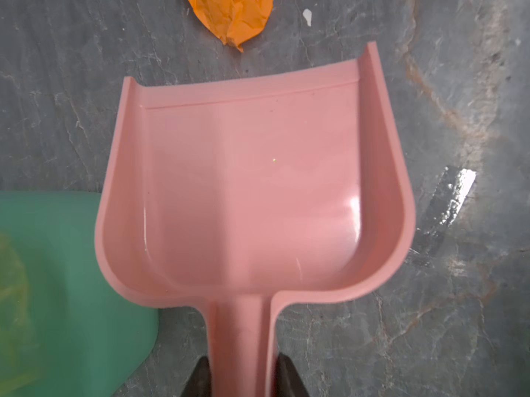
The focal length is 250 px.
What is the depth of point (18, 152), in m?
0.32
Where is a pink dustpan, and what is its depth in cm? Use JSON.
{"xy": [250, 183], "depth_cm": 12.5}
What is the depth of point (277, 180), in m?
0.12
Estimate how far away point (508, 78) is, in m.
0.15
